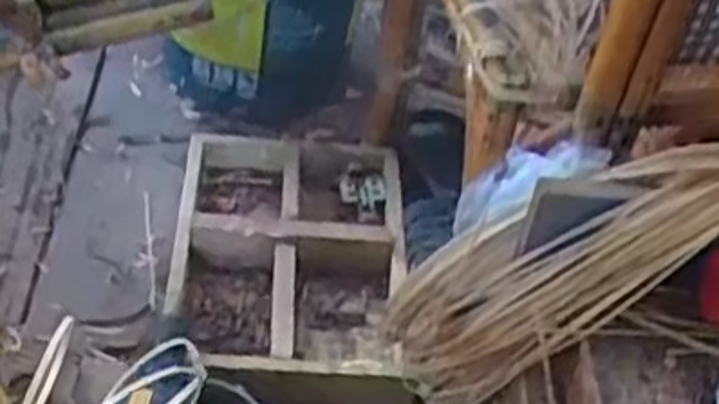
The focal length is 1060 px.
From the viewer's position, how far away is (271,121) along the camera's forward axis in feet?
4.497

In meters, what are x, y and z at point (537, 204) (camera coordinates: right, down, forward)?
(0.128, 0.002, 0.772)

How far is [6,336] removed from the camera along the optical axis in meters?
1.076

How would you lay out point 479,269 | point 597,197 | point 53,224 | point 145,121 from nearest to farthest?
point 597,197 < point 479,269 < point 53,224 < point 145,121

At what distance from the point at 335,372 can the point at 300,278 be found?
0.494 feet

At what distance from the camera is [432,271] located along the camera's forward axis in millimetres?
852

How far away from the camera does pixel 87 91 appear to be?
1356 millimetres

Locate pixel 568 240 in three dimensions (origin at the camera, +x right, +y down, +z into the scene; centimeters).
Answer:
(15.0, 2.8, 77.2)

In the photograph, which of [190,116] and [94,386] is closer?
[94,386]

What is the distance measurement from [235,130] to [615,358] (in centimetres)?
73.0

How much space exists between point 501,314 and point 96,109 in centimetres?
73.0

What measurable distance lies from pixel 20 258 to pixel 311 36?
1.466 feet

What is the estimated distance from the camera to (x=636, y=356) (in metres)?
0.757

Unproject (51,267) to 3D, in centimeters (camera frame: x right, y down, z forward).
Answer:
(-33.2, 7.1, 112.8)

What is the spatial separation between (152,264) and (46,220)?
0.140 meters

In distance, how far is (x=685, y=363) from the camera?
0.756 metres

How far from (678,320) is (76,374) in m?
0.587

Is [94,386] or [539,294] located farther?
[94,386]

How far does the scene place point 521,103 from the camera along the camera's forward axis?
0.813 metres

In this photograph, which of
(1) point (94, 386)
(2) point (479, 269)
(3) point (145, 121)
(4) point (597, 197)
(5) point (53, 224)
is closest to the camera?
(4) point (597, 197)

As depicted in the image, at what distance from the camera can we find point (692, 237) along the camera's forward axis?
765mm

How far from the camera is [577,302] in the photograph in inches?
30.36

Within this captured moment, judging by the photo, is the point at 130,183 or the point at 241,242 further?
the point at 130,183
